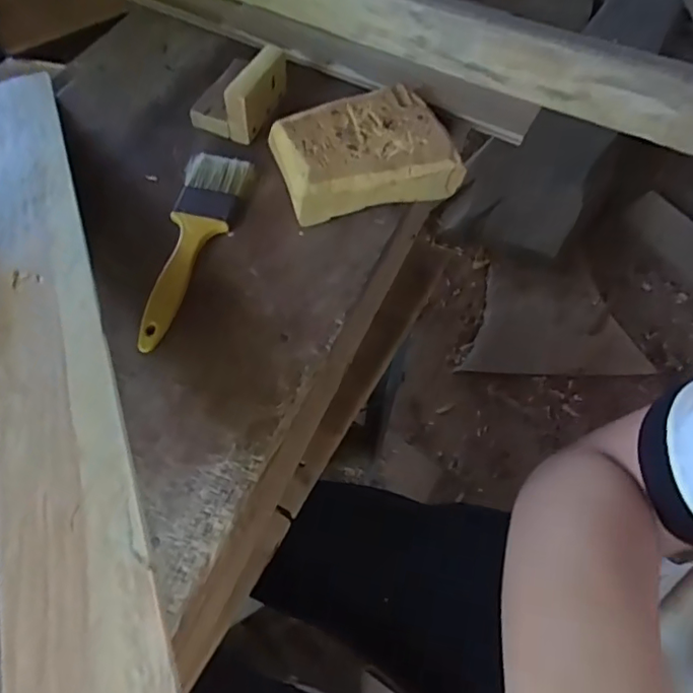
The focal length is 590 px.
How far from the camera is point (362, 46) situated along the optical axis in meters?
0.552

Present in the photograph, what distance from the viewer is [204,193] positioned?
457 mm

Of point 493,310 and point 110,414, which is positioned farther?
point 493,310

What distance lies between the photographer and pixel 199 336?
1.352 ft

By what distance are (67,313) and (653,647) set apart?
33.5 centimetres

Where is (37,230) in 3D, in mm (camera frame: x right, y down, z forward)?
(-214, -80, 399)

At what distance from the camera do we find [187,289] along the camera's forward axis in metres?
0.422

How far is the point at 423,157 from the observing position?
1.471 ft

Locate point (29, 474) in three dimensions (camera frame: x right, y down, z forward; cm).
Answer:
(-15.2, 6.1, 28.0)

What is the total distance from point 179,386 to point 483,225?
1101 millimetres

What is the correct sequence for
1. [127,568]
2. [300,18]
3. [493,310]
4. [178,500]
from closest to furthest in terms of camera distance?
[127,568]
[178,500]
[300,18]
[493,310]

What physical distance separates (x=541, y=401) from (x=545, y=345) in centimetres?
12.5

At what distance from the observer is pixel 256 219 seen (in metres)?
0.457

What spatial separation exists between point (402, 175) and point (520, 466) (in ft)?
2.733

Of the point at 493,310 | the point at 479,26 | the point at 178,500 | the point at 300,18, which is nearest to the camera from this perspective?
the point at 178,500

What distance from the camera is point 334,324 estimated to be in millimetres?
419

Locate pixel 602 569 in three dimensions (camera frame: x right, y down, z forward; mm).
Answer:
(116, 102, 273)

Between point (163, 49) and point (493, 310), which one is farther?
point (493, 310)

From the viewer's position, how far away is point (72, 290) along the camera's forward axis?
35.6 centimetres

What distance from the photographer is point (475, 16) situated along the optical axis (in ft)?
1.650

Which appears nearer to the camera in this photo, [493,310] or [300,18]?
[300,18]

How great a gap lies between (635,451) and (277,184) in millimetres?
319

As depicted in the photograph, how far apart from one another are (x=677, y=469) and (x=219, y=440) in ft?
0.849
